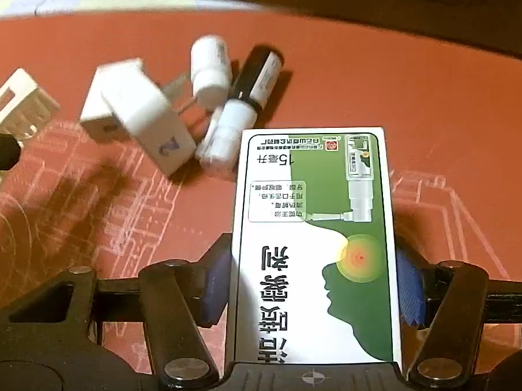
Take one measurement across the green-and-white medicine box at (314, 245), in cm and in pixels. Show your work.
True size ~ 4.8 cm
Edges: (232, 248), (394, 244)
Size in pixels = sqrt((394 - 232)**2 + (248 - 244)**2) = 162 px
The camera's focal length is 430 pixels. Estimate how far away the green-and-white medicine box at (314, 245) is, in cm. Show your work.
Distance = focal length * true size / size in pixels = 430 * 4.8 / 162 = 12.7 cm
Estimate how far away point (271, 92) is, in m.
0.284
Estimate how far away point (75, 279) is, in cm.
7.8
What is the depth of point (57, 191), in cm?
26.0
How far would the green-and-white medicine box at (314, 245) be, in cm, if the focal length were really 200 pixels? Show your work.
Distance = focal length * true size / size in pixels = 200 * 4.8 / 162 = 5.9 cm
